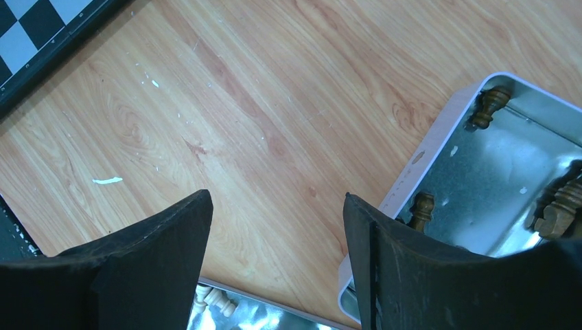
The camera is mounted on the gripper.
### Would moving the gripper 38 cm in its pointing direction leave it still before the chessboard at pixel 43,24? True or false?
False

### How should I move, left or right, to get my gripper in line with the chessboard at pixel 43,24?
Left

